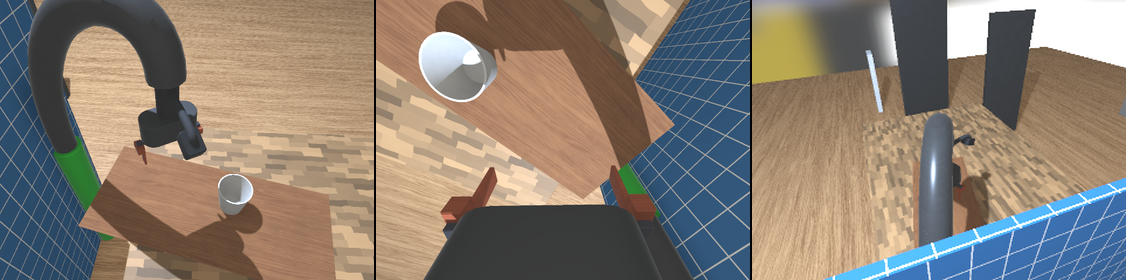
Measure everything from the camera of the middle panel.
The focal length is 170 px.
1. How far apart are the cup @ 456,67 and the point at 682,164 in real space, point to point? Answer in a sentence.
The distance of the cup @ 456,67 from the point at 682,164 is about 21.3in.
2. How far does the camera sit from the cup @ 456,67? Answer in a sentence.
In camera coordinates, the cup @ 456,67 has a depth of 10.8in.
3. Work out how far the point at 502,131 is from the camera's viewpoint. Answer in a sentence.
From the lens, the point at 502,131 is about 13.7in away.
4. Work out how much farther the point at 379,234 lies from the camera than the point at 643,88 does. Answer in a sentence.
Relative to the point at 643,88, the point at 379,234 is further back by 24.2in.
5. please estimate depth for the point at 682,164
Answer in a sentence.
The camera sees the point at 682,164 at a depth of 17.4in.
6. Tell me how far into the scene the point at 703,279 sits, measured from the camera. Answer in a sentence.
Relative to the camera, the point at 703,279 sits at a depth of 12.1in.
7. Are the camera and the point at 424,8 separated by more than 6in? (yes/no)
Yes.
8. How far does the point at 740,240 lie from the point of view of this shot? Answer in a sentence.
From where the picture was taken, the point at 740,240 is about 11.2in away.
